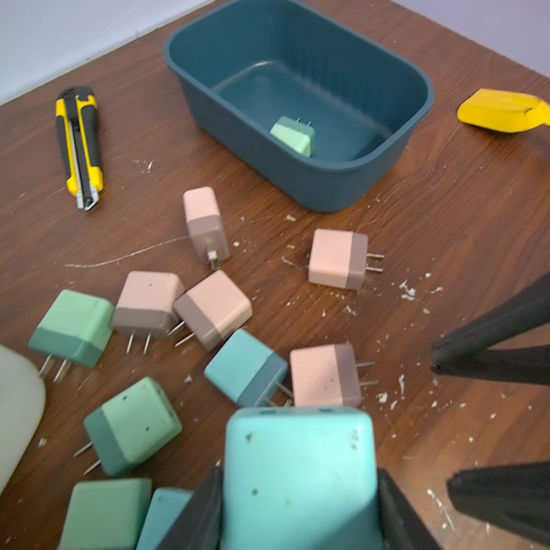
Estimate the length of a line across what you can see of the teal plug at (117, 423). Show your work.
True span ≈ 4.3 cm
Opposite edges: (105, 403), (142, 462)
Span in the image = √((142 − 105)² + (462 − 403)²) = 70 px
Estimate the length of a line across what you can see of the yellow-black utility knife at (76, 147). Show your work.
True span ≈ 3.7 cm
Opposite edges: (60, 149), (98, 146)
Span in the image = √((98 − 60)² + (149 − 146)²) = 38 px
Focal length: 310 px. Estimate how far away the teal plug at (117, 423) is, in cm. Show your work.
Depth = focal length × true span / span in the image = 310 × 4.3 / 70 = 19.0 cm
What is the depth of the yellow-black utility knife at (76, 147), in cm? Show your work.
Depth = focal length × true span / span in the image = 310 × 3.7 / 38 = 30.2 cm
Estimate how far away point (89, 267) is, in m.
0.272
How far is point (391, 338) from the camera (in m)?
0.251
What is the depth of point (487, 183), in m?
0.326
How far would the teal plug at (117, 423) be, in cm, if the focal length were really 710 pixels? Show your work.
Depth = focal length × true span / span in the image = 710 × 4.3 / 70 = 43.6 cm
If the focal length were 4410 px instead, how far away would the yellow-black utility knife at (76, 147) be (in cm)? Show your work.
Depth = focal length × true span / span in the image = 4410 × 3.7 / 38 = 429.4 cm
